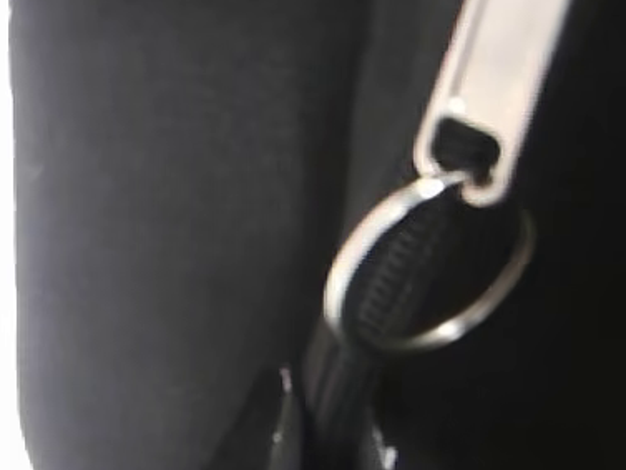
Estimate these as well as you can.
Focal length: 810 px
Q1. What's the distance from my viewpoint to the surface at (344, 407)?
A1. 10.2 centimetres

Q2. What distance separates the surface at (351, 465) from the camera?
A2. 9.6 centimetres

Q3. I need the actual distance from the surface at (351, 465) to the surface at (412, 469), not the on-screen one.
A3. 0.9 centimetres

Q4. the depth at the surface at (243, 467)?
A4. 9.0 centimetres

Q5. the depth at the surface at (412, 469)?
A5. 9.0 centimetres

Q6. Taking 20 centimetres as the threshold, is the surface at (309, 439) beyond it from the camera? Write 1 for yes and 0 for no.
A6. 0

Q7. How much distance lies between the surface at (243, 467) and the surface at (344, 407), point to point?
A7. 1.8 centimetres

